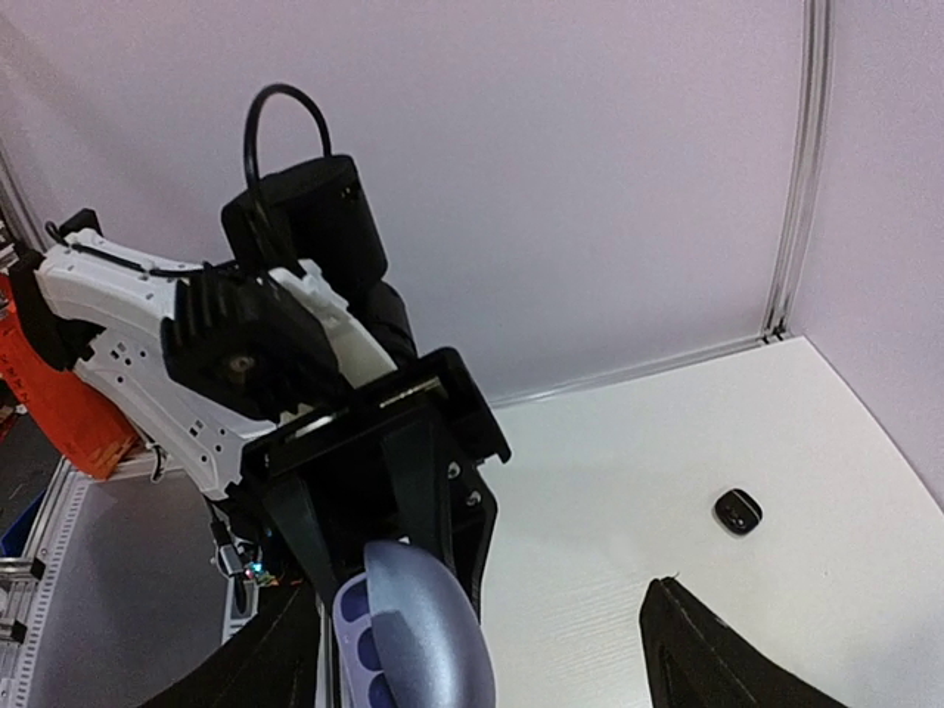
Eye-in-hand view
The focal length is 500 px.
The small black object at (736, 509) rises 2.2cm from the work surface.
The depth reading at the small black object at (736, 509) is 48.1cm.
